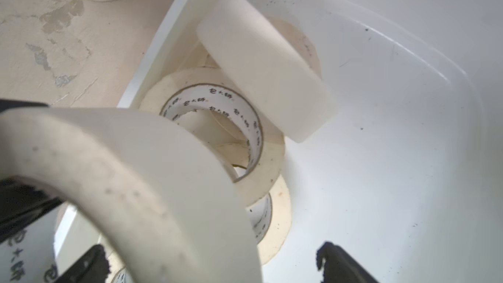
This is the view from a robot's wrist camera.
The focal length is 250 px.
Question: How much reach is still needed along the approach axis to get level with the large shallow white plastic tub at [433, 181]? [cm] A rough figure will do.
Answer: 15 centimetres

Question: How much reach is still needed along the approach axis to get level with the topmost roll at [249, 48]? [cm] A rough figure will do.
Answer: 9 centimetres

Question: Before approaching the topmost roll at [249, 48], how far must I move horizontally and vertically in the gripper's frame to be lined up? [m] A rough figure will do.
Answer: Right by 0.02 metres and up by 0.06 metres

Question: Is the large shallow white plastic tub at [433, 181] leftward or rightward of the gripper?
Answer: Right

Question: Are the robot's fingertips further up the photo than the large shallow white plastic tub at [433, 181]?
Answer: No

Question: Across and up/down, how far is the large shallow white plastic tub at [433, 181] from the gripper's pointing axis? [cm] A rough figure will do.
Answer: Right by 23 centimetres and down by 9 centimetres

